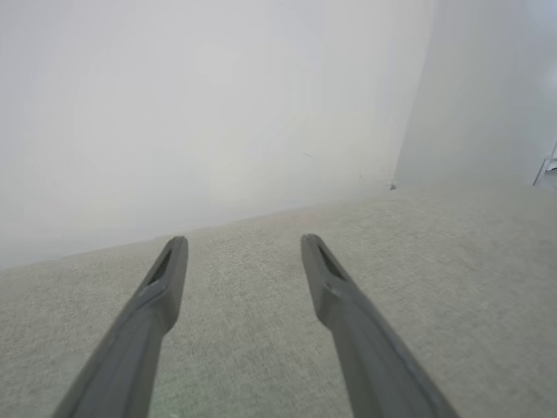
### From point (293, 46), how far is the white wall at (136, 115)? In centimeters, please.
25.5 cm.

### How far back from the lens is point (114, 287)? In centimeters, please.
21.2 cm.

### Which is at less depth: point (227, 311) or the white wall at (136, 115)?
Point (227, 311).

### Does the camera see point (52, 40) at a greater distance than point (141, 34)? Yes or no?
No.

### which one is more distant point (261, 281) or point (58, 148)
Point (58, 148).

